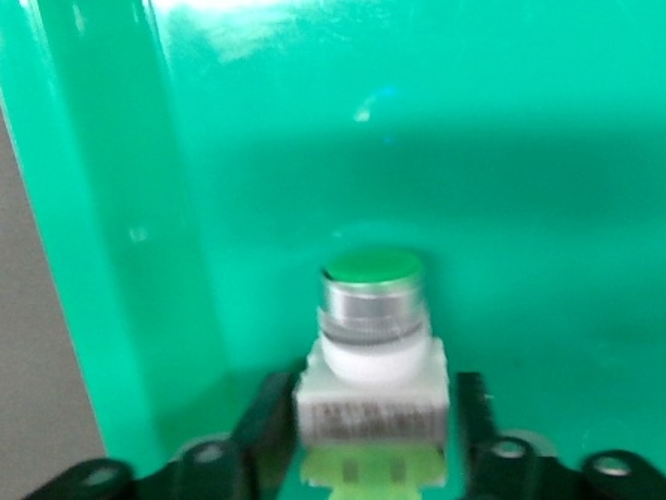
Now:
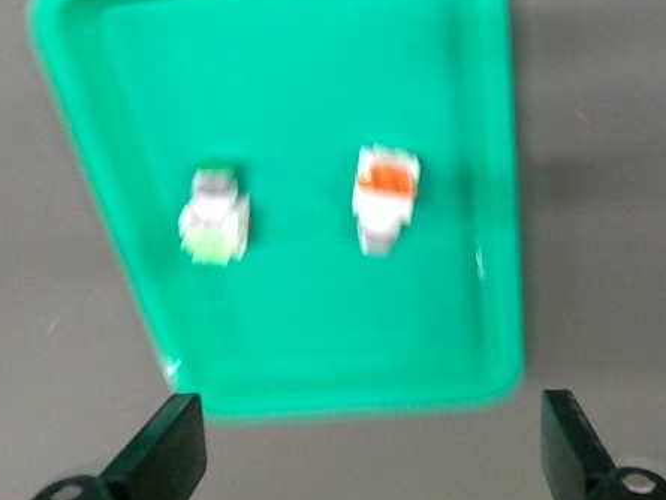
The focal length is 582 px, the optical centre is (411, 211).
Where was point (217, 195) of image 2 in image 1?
[394, 350]
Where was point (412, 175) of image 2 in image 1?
out of view
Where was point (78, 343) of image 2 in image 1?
out of view
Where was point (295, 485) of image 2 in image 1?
out of view
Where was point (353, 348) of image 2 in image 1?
out of view
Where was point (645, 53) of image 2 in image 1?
out of view
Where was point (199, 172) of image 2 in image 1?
[338, 293]
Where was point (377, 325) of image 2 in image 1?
out of view
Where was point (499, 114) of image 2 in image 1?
out of view
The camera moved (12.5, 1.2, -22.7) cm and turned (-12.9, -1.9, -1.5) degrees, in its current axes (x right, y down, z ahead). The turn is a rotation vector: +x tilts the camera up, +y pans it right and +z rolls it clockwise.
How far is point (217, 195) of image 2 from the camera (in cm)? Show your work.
In image 1: (394, 350)
Lens distortion: small
With the camera's turn undone = (394, 350) rotated by (12.9, 1.9, 1.5) degrees = (412, 216)
Shift in x = 412 - 217 = 195 px
Pixels from centre = 412 - 411 = 1 px
Depth = (focal length · move right - pixels from centre · move ahead) / shift = (582 · 12.5 - 1 · (-22.7)) / 195 = (7275 - (-22.7)) / 195 = 7297.7 / 195 = 37.4 cm
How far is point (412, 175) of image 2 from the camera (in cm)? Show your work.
In image 1: out of view, so can't triangulate
Depth ≈ 36.5 cm
